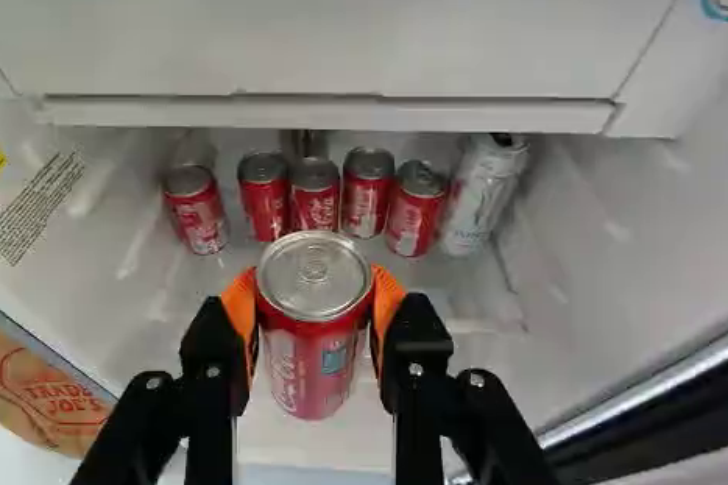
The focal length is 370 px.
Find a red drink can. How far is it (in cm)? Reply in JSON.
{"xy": [367, 164], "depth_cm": 39.7}
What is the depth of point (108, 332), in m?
0.32
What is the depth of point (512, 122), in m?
0.21
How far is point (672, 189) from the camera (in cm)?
21.7
